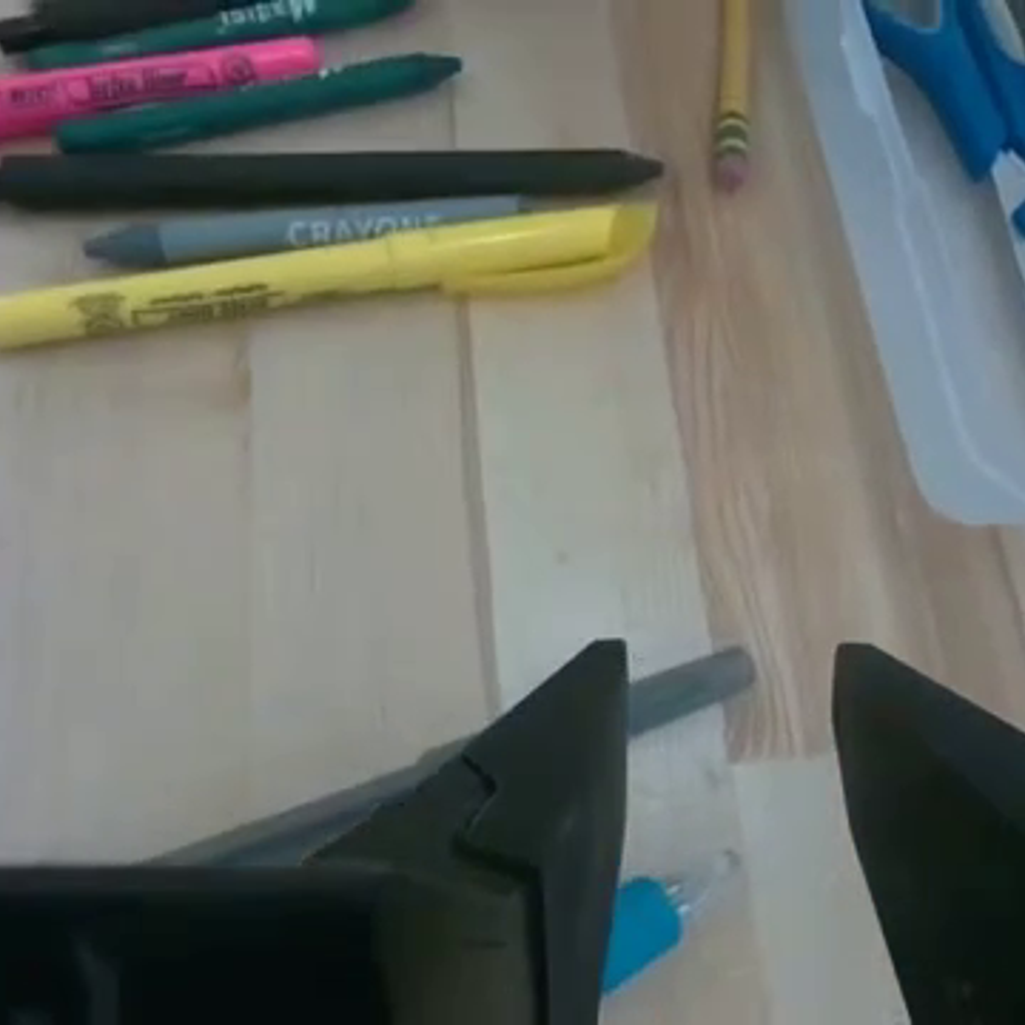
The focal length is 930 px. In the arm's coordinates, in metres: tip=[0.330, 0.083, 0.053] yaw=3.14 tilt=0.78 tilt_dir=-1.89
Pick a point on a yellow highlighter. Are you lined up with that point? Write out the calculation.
Yellow highlighter: pixel (317, 277)
Spot straight below the gripper: (591, 754)
Offset right in the image: about -0.061 m
Offset up in the image: about 0.090 m
Image right, in the arm's axes = (cos(yaw), sin(yaw)) = (cos(3.14), sin(3.14)) = (-1.000, 0.002)
Image up, in the arm's axes = (-sin(yaw), cos(yaw)) = (-0.002, -1.000)
Move = offset right * image right + offset up * image up = -0.061 * (-1.000, 0.002) + 0.090 * (-0.002, -1.000) = (0.061, -0.090) m
Goal = tip + move = (0.330, 0.083) + (0.061, -0.090) = (0.391, -0.007) m
Distance to move = sqrt(0.061^2 + (-0.090)^2) = 0.109 m
Lined up (within 0.02 m)? 0.109 >= 0.02, so no
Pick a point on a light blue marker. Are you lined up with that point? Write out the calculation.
Light blue marker: pixel (650, 926)
Spot straight below the gripper: (591, 754)
Offset right in the image: about 0.009 m
Offset up in the image: about -0.030 m
Image right, in the arm's axes = (cos(yaw), sin(yaw)) = (cos(3.14), sin(3.14)) = (-1.000, 0.002)
Image up, in the arm's axes = (-sin(yaw), cos(yaw)) = (-0.002, -1.000)
Move = offset right * image right + offset up * image up = 0.009 * (-1.000, 0.002) + (-0.030) * (-0.002, -1.000) = (-0.009, 0.030) m
Goal = tip + move = (0.330, 0.083) + (-0.009, 0.030) = (0.321, 0.113) m
Distance to move = sqrt((-0.009)^2 + 0.030^2) = 0.031 m
Lined up (within 0.02 m)? 0.031 >= 0.02, so no
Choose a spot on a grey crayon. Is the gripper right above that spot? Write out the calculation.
Grey crayon: pixel (673, 687)
Spot straight below the gripper: (591, 754)
Offset right in the image: about 0.015 m
Offset up in the image: about 0.013 m
Image right, in the arm's axes = (cos(yaw), sin(yaw)) = (cos(3.14), sin(3.14)) = (-1.000, 0.002)
Image up, in the arm's axes = (-sin(yaw), cos(yaw)) = (-0.002, -1.000)
Move = offset right * image right + offset up * image up = 0.015 * (-1.000, 0.002) + 0.013 * (-0.002, -1.000) = (-0.015, -0.013) m
Goal = tip + move = (0.330, 0.083) + (-0.015, -0.013) = (0.315, 0.070) m
Distance to move = sqrt((-0.015)^2 + (-0.013)^2) = 0.01985 m
Lined up (within 0.02 m)? 0.01985 < 0.02, so yes
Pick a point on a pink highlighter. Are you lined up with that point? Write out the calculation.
Pink highlighter: pixel (4, 121)
Spot straight below the gripper: (591, 754)
Offset right in the image: about -0.122 m
Offset up in the image: about 0.114 m
Image right, in the arm's axes = (cos(yaw), sin(yaw)) = (cos(3.14), sin(3.14)) = (-1.000, 0.002)
Image up, in the arm's axes = (-sin(yaw), cos(yaw)) = (-0.002, -1.000)
Move = offset right * image right + offset up * image up = -0.122 * (-1.000, 0.002) + 0.114 * (-0.002, -1.000) = (0.122, -0.114) m
Goal = tip + move = (0.330, 0.083) + (0.122, -0.114) = (0.452, -0.031) m
Distance to move = sqrt(0.122^2 + (-0.114)^2) = 0.167 m
Lined up (within 0.02 m)? 0.167 >= 0.02, so no
